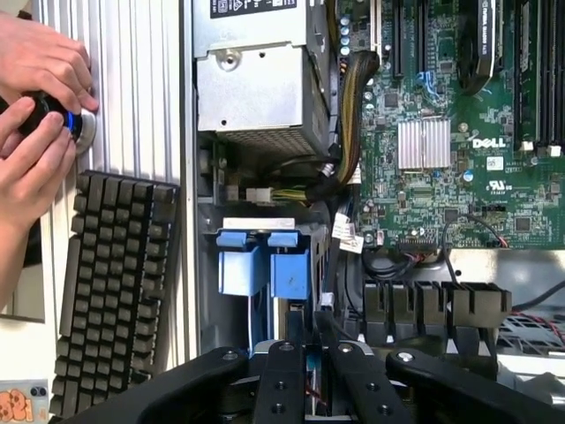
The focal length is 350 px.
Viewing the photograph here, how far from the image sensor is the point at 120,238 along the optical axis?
374 millimetres

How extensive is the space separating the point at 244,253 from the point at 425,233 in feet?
0.617

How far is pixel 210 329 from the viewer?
22.8 cm

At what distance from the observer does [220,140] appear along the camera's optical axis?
23.0 cm

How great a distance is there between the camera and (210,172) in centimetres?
22.5

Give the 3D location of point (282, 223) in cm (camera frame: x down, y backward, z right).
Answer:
(0.4, -20.6, 0.0)

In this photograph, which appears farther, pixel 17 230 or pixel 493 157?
pixel 17 230

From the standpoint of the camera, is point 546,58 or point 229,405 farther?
point 546,58

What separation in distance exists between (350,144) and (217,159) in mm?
98

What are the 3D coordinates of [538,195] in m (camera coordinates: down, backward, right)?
(-0.018, -0.297, 0.222)

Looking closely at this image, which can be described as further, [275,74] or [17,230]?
[17,230]

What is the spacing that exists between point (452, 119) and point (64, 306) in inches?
17.95

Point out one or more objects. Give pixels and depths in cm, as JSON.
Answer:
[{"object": "blue-framed disk", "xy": [290, 276], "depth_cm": 20.5}]

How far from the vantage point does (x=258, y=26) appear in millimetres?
194

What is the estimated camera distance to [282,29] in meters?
0.191

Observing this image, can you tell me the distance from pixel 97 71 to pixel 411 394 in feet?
1.528

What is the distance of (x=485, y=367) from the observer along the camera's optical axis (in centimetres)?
23.6

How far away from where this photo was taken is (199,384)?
8.9 centimetres
